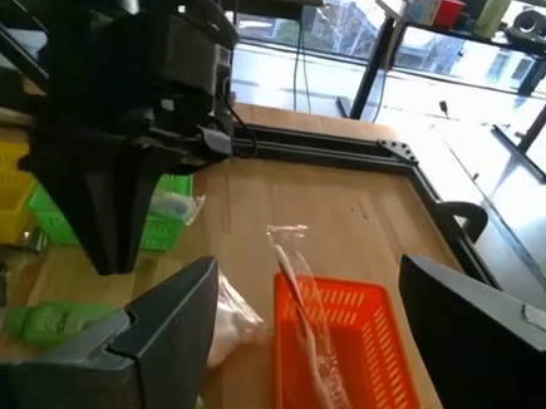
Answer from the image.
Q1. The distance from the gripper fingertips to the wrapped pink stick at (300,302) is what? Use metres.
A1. 0.266

